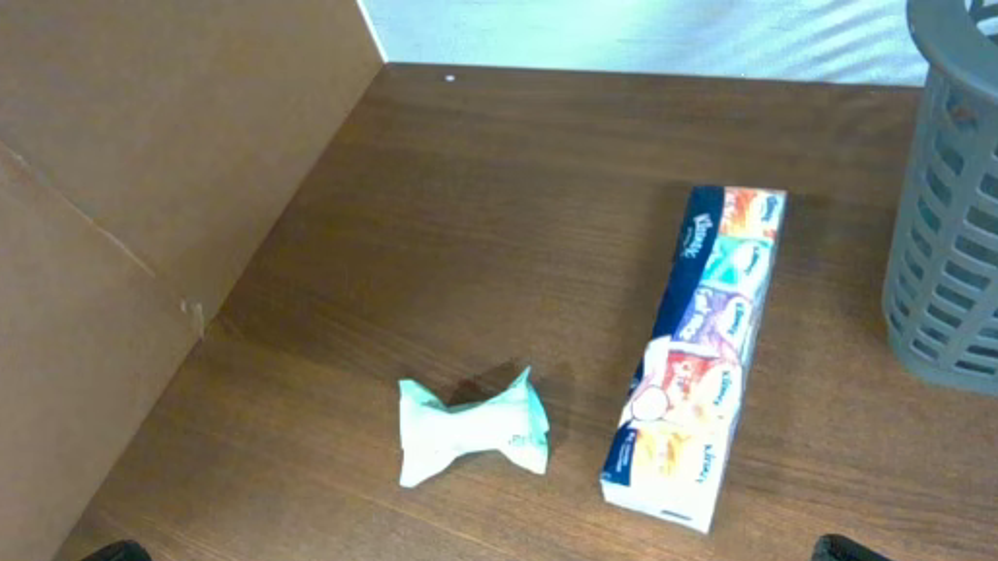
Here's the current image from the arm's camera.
Q1. Measured side to side, is the colourful long box near (663, 472) larger than 0.087 meters?
A1. No

Q2. Compute the depth of the colourful long box near (663, 472) in camera coordinates.
A2. 0.406 meters.

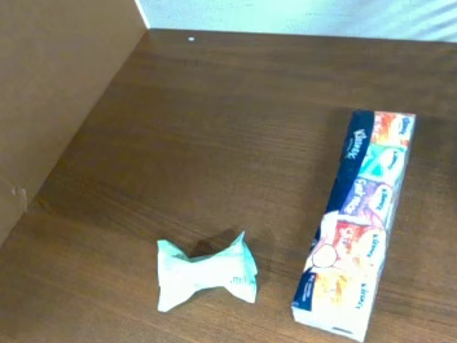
Q3. Compute the depth of the colourful long box near (333, 302) in camera coordinates.
A3. 0.406 meters.

